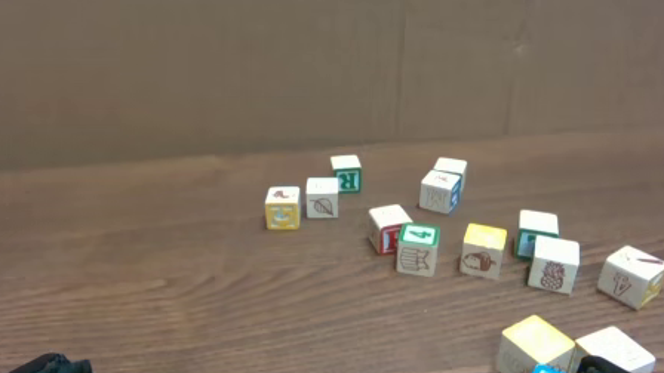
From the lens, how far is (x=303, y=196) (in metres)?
0.51

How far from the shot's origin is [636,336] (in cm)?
32.4

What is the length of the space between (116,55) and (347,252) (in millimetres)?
381

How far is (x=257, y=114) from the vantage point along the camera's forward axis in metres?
0.62

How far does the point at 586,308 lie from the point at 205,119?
1.545 feet

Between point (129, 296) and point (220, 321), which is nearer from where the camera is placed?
point (220, 321)

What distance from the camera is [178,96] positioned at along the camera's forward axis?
60.1 centimetres

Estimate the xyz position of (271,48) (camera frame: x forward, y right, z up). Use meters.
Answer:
(0.582, -0.072, 0.165)

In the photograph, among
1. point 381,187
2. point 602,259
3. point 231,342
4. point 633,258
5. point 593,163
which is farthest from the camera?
point 593,163

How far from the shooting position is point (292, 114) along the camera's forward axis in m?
0.62

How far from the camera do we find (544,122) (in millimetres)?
655

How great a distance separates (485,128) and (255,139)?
11.97 inches

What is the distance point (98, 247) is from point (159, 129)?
0.754 ft

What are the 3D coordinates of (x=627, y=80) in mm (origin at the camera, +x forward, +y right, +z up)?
(640, 381, 136)

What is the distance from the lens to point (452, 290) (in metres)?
0.37

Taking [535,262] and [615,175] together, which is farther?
[615,175]

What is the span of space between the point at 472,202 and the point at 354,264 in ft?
0.52

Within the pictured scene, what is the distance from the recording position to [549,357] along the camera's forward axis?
27.0 centimetres

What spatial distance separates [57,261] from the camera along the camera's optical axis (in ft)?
1.35

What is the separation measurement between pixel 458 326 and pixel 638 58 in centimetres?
49.2

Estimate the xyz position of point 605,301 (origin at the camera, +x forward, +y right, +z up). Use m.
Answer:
(0.356, 0.201, -0.085)

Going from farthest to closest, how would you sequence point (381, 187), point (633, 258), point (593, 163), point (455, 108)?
point (455, 108), point (593, 163), point (381, 187), point (633, 258)

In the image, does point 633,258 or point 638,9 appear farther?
point 638,9
